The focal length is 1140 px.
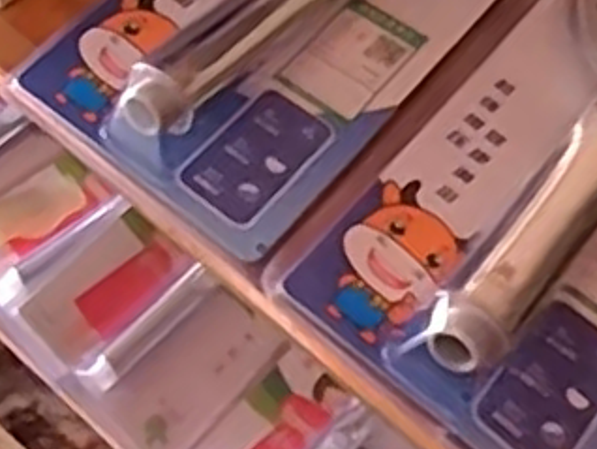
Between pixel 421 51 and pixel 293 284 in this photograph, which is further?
pixel 421 51

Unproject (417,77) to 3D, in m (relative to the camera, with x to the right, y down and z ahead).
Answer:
(0.051, -0.062, 0.482)

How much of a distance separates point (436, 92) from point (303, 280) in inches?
4.39

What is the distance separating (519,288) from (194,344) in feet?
1.760

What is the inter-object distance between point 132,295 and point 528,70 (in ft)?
1.557

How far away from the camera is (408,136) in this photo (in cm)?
46.5

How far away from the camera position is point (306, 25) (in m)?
0.482

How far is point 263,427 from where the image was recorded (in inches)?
36.23

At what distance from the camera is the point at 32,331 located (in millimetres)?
861

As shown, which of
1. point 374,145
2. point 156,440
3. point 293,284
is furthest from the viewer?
point 156,440

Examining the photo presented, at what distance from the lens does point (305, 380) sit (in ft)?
3.068

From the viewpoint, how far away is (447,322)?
15.13 inches

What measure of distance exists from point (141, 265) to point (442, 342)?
53.6 cm

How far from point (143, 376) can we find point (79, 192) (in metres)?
0.182

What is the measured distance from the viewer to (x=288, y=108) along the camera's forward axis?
0.472 m

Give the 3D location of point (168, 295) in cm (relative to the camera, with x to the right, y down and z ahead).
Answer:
(-10.2, 5.5, 89.1)

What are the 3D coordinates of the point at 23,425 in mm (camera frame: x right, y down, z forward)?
(-303, 221, 1263)

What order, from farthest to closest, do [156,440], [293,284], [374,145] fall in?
[156,440], [374,145], [293,284]

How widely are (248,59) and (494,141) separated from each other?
0.349ft

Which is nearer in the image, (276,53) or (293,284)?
(293,284)

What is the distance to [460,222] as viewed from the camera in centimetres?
44.5

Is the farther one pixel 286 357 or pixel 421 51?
pixel 286 357

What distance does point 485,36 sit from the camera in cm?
49.6
